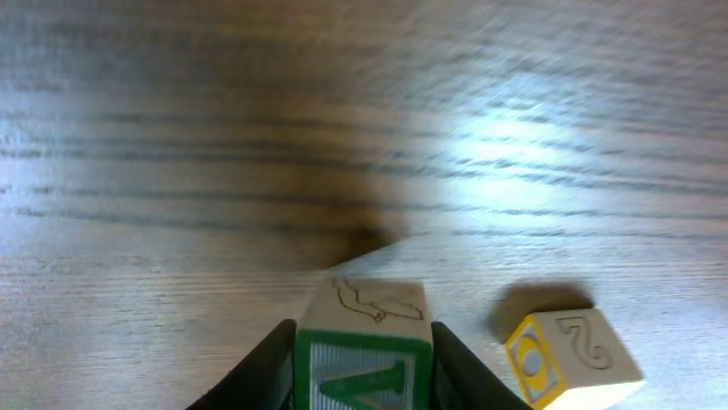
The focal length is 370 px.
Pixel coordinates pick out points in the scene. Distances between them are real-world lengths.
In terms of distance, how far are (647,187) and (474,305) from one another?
0.065 metres

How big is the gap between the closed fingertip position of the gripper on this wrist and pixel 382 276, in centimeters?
2.4

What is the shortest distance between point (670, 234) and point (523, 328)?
60 mm

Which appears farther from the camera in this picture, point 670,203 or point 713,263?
point 713,263

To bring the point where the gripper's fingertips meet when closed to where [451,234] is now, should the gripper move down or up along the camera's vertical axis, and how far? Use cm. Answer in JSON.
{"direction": "up", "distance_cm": 2.6}

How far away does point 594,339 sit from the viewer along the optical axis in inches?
5.36

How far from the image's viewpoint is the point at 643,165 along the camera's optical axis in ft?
0.313

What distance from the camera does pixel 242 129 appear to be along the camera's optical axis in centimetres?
7.3

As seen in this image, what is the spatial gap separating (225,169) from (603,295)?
0.477 feet

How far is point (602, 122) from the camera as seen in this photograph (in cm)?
8.4

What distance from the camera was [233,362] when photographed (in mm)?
140

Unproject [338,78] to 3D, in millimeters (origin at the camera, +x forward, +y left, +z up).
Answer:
(69, 4, 23)

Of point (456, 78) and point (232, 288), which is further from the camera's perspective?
point (232, 288)

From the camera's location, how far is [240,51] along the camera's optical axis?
0.063 m

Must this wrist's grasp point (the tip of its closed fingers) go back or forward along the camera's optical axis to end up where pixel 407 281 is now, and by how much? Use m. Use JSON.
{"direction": "forward", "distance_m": 0.023}

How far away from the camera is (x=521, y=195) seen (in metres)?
0.097

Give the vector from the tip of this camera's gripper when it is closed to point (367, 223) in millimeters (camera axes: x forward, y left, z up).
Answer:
(2, -2, 30)

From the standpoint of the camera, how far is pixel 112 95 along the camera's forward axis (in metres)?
0.065

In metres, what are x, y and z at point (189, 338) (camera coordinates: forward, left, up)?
(0.125, 0.058, -0.046)

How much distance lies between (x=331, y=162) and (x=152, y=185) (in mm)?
39

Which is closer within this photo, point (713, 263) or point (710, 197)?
point (710, 197)

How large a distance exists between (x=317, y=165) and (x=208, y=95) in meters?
0.026

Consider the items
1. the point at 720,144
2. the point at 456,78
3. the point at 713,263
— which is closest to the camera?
the point at 456,78

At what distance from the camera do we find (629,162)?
0.308 ft

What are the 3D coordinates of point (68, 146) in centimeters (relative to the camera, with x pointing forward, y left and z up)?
(7.1, 5.7, 1.1)

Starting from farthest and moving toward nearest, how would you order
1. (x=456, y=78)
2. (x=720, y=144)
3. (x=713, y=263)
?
(x=713, y=263)
(x=720, y=144)
(x=456, y=78)
